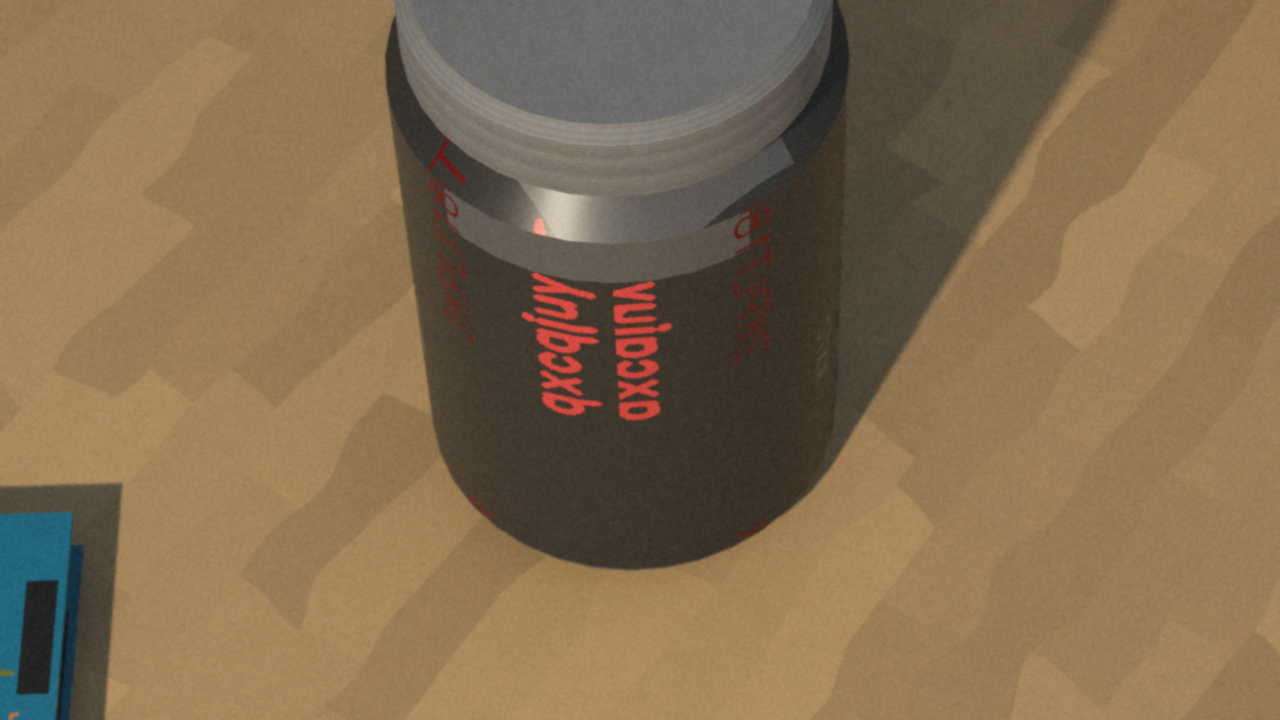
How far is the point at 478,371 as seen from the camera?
0.498 meters

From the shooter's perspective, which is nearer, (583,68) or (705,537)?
(583,68)

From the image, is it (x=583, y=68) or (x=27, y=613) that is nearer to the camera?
(x=583, y=68)

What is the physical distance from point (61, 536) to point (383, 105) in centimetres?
10.3

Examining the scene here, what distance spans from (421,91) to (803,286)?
0.066 m

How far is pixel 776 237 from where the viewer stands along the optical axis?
1.545 feet

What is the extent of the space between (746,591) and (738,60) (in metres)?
0.113

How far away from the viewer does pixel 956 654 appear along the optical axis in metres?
0.526

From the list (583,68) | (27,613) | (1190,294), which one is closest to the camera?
(583,68)

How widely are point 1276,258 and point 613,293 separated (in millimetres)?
148

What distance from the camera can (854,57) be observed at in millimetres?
592

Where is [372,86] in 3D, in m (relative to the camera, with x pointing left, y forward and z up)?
(0.046, 0.592, 0.047)

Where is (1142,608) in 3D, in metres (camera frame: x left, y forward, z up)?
(-0.078, 0.530, -0.038)

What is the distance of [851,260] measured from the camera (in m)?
0.568

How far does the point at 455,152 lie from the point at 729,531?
9.2 centimetres

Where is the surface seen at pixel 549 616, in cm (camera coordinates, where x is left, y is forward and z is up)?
(1.4, 53.2, -4.0)

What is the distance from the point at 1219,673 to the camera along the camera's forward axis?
1.717ft

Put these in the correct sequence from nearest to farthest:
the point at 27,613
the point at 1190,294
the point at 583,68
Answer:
the point at 583,68, the point at 27,613, the point at 1190,294

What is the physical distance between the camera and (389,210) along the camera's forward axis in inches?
22.70

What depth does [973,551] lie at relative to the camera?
1.760ft

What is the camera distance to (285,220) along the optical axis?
57.6 centimetres

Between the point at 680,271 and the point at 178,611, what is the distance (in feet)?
0.380

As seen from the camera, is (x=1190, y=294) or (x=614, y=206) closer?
(x=614, y=206)
